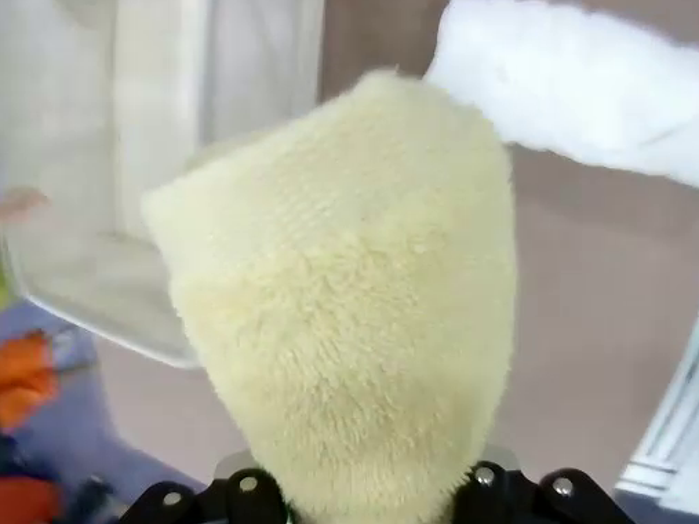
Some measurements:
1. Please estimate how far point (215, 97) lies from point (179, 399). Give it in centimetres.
~39.2 cm.
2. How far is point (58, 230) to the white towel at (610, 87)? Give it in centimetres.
~43.5 cm.
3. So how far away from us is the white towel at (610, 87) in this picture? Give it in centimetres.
~22.0 cm.
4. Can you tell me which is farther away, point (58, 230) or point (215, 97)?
Point (58, 230).
